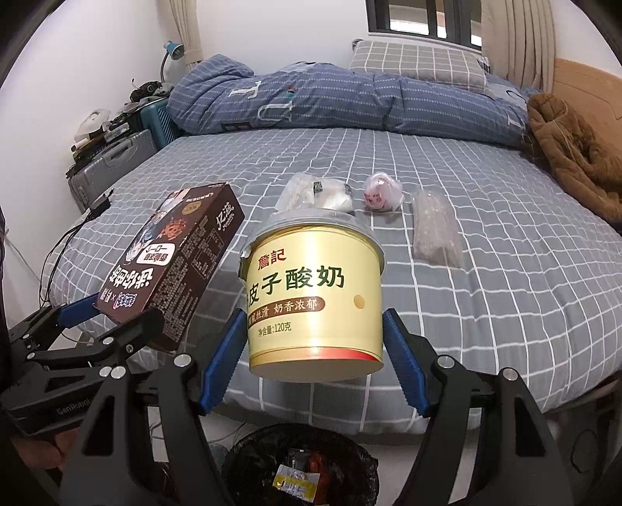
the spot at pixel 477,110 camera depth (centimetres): 60.5
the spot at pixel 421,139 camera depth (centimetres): 69.5
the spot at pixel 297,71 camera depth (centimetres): 73.0
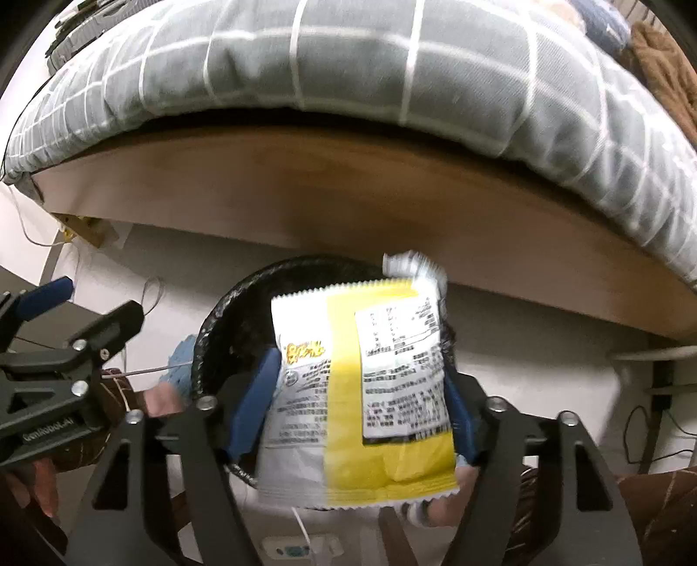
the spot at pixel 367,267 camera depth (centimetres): 28.5
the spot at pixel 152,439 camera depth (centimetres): 5.5
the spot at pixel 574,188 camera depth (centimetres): 10.3
